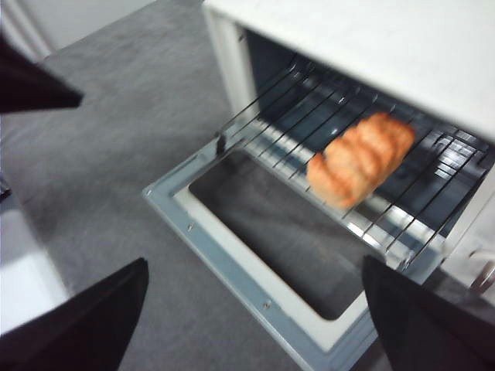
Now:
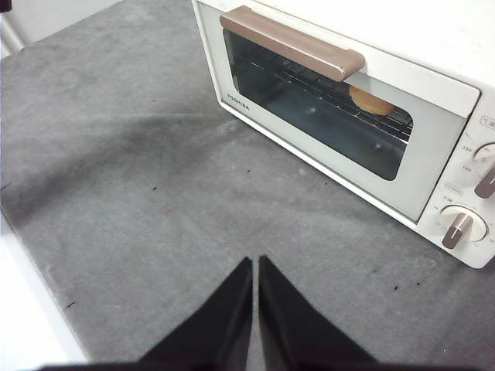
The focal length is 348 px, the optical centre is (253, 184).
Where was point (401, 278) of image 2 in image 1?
hidden
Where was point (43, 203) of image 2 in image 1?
[66, 219]
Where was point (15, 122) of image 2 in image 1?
[39, 134]
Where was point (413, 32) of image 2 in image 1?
[447, 78]
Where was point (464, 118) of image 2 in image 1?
out of view
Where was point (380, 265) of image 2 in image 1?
hidden
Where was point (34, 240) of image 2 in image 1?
[57, 257]
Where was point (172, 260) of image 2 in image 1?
[190, 284]
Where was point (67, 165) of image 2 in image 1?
[89, 181]
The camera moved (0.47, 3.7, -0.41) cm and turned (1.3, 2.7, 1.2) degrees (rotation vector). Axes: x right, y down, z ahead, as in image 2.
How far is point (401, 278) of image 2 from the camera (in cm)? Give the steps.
Match in image 1: hidden, so can't triangulate
Estimated depth: about 34.5 cm
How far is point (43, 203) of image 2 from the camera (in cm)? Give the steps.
Match in image 1: (66, 219)
Lens distortion: small
With the camera's turn undone = (66, 219) rotated by (-1.3, -2.7, -1.2) degrees = (45, 232)
Disparity in y = 232 - 203 = 29 px
Pixels from centre = 232 - 184 = 48 px
Depth = (focal length * move down - pixels from centre * move ahead) / disparity = (348 * 3.7 - 48 * (-0.41)) / 29 = (1287.6 - (-19.68)) / 29 = 1307.28 / 29 = 45.1 cm
